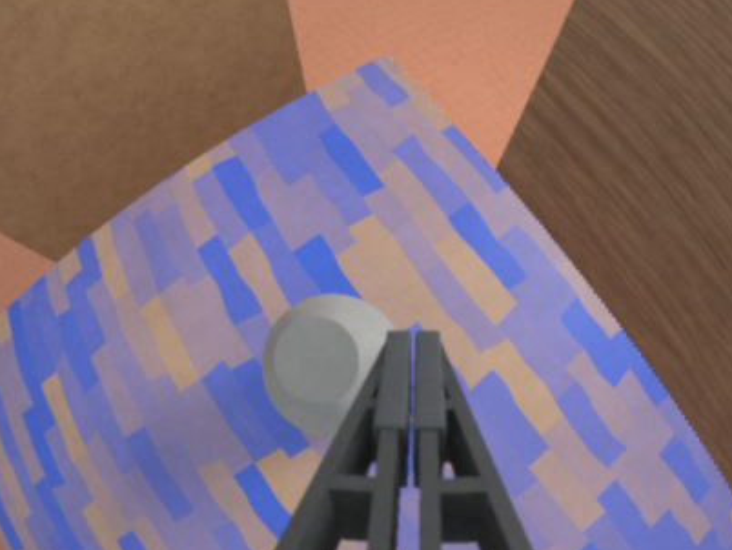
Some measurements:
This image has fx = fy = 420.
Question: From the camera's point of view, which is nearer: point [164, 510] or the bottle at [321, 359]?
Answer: bottle at [321, 359]

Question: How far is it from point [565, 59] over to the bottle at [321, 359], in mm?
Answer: 623

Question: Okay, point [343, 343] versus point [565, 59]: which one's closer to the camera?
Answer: point [343, 343]

